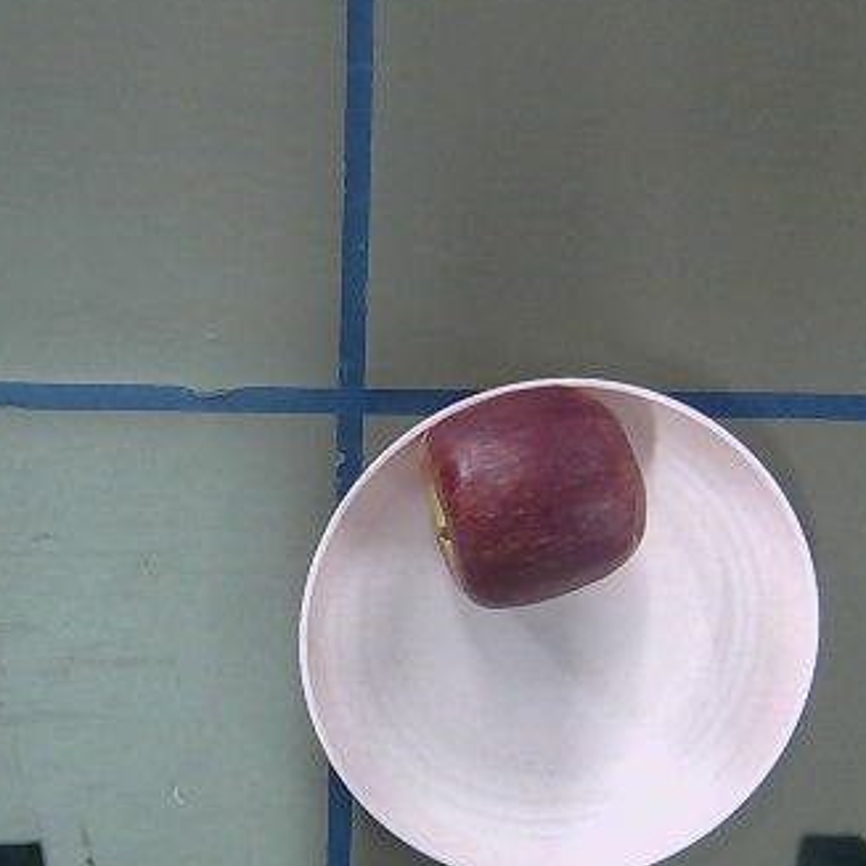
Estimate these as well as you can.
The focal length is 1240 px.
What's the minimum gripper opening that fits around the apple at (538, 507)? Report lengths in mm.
70 millimeters
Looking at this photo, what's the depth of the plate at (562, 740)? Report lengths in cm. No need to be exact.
50 centimeters
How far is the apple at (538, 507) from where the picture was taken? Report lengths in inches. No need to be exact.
16 inches
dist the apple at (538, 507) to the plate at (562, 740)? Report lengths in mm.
135 millimeters
